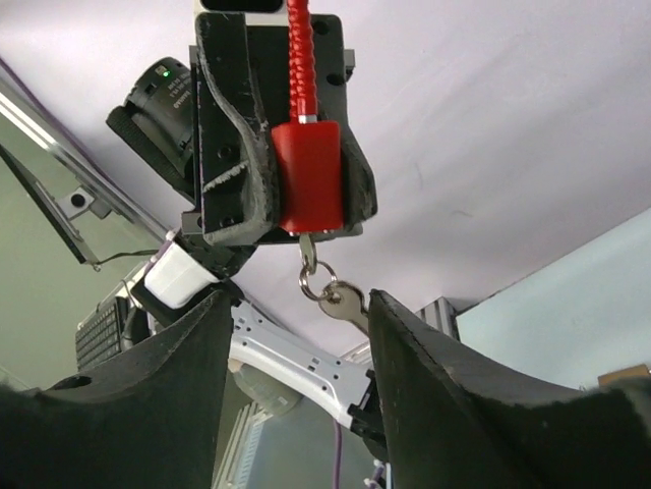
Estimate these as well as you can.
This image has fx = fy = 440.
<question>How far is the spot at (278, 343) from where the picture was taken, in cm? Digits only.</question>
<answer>52.2</answer>
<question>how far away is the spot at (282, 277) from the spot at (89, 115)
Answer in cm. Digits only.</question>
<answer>43.2</answer>
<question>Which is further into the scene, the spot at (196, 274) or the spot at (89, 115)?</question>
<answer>spot at (89, 115)</answer>
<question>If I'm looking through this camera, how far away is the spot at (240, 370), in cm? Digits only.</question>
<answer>84.7</answer>
